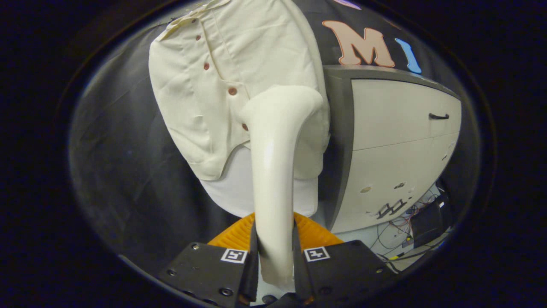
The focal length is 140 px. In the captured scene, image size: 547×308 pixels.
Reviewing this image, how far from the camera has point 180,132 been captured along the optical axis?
0.881ft

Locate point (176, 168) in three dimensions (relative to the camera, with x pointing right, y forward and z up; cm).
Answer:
(-39.4, 44.0, -3.9)

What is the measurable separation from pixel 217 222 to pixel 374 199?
707 mm

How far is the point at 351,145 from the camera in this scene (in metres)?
0.228

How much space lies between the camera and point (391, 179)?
293mm

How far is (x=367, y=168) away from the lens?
27.0 cm

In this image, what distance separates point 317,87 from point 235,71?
0.448ft

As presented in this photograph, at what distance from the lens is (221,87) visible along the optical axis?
19.4 centimetres

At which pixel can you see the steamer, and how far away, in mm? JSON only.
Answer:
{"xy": [273, 171], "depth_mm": 109}

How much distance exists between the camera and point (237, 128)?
24.3cm

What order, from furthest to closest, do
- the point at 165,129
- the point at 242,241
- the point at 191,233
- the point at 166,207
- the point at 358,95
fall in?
the point at 191,233, the point at 166,207, the point at 165,129, the point at 358,95, the point at 242,241

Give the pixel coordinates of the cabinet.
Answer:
(401, 145)

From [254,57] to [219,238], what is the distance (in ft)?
0.872

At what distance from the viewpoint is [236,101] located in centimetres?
20.9

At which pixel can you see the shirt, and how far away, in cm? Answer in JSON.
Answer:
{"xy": [213, 94], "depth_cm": 20.2}

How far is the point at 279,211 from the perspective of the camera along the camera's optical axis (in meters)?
0.103

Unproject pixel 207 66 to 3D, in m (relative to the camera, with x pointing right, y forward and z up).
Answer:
(-0.123, 0.168, 0.187)

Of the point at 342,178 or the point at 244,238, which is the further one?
the point at 342,178

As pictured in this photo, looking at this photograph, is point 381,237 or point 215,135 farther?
point 381,237
